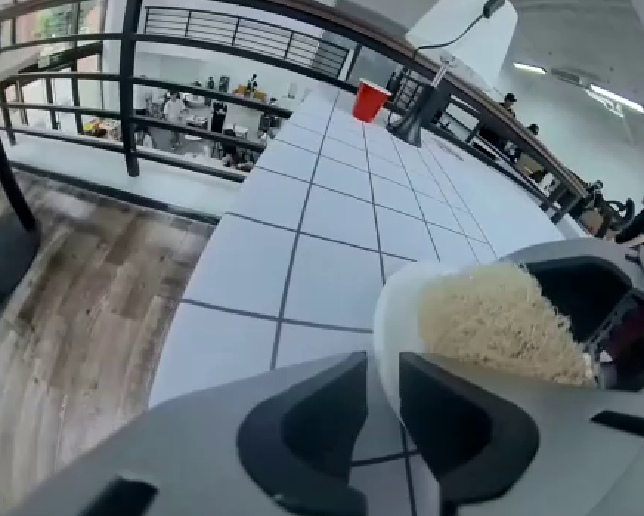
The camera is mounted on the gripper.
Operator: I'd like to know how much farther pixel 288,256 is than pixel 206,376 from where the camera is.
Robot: 5.6 centimeters.
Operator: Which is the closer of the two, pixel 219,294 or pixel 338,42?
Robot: Pixel 219,294.
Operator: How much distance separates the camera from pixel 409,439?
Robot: 9.2 centimeters.
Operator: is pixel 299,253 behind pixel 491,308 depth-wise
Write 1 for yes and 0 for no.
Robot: 1
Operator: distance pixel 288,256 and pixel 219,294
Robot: 4.9 centimeters.
